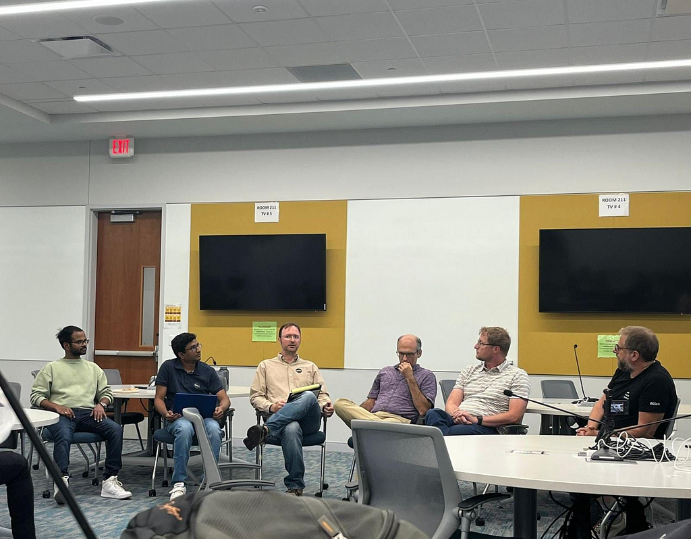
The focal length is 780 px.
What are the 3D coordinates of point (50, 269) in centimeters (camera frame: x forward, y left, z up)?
(898, 341, 0)

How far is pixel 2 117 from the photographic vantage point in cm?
798

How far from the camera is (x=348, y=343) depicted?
8102mm

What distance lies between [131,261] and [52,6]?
13.2 ft

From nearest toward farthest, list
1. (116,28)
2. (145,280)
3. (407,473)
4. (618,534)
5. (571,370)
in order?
(407,473) → (618,534) → (116,28) → (571,370) → (145,280)

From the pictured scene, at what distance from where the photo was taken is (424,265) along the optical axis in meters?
7.97

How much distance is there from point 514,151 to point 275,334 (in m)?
3.12

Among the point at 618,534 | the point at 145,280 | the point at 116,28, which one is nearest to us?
the point at 618,534

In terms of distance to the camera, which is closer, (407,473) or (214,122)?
(407,473)

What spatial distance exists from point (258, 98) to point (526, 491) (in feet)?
16.9

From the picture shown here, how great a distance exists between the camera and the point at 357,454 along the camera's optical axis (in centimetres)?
309

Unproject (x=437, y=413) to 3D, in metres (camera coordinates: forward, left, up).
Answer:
(5.09, -0.60, -0.94)

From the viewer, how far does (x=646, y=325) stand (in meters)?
7.36

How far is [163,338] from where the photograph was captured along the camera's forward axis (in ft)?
28.1

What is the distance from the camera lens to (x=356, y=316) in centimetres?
810

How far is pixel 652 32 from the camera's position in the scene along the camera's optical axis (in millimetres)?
5625

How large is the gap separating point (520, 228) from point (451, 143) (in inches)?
44.4

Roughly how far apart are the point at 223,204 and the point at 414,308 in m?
2.40

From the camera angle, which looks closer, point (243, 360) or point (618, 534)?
point (618, 534)

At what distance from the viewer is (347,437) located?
8023 millimetres

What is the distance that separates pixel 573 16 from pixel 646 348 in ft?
8.11

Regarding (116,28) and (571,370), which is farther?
(571,370)

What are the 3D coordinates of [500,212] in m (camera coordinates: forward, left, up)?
(7.81, -1.55, 0.57)
